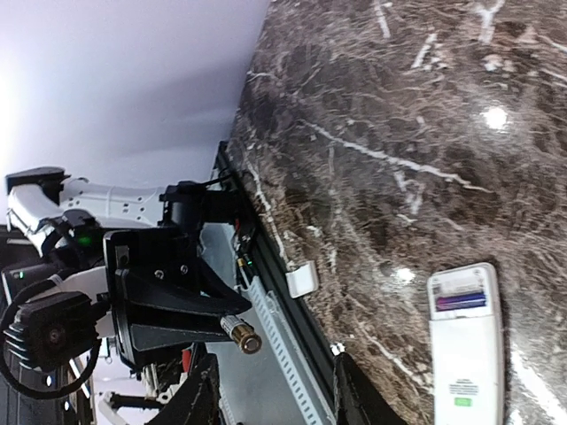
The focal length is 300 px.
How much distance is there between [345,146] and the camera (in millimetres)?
321

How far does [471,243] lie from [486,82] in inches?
4.74

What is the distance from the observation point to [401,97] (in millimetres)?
250

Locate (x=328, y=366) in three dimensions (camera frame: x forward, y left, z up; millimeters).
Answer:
(329, -64, -183)

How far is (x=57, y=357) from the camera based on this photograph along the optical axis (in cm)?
11.9

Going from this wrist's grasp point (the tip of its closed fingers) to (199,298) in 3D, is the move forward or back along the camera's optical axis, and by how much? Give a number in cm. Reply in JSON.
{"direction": "forward", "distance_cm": 6.8}

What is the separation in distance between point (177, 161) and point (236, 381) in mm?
527

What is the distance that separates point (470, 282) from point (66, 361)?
10.13 inches

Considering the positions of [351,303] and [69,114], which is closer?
[351,303]

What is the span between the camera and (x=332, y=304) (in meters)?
0.33

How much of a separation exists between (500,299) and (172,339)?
8.58 inches

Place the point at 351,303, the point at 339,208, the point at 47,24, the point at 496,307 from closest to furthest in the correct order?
the point at 496,307
the point at 351,303
the point at 339,208
the point at 47,24

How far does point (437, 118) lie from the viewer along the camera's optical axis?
0.711ft

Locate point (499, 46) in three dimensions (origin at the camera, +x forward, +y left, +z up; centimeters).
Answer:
(15.9, -16.6, 12.4)

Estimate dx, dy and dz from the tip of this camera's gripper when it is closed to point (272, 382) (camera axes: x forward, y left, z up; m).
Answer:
(0.353, 0.005, -0.225)

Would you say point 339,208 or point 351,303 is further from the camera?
point 339,208

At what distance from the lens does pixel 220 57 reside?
0.58m

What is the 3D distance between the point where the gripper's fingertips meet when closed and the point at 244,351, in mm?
47

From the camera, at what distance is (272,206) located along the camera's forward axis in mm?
472

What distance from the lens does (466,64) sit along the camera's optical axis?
187mm

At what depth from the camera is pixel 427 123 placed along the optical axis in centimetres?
22.6

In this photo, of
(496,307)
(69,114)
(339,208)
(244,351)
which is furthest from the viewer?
(69,114)

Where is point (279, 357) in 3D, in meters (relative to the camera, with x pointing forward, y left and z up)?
(0.428, -0.007, -0.219)

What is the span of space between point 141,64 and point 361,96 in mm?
473

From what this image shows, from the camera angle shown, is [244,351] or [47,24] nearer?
[244,351]

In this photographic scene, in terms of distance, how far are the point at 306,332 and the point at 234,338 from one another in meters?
0.26

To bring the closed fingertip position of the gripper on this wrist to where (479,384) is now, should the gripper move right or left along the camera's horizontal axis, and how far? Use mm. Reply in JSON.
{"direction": "right", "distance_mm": 140}
